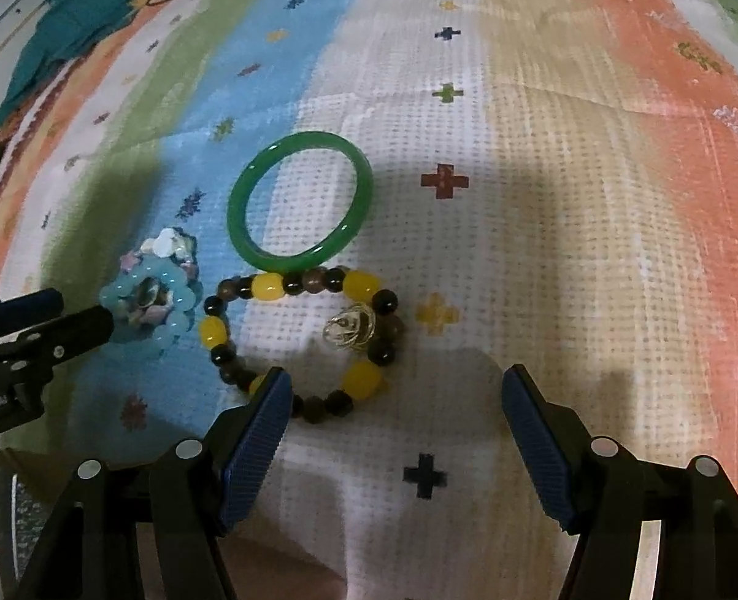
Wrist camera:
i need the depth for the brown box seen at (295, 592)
11.0 centimeters

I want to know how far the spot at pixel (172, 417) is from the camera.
15.0 centimeters

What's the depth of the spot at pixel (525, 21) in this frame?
18.7 centimeters

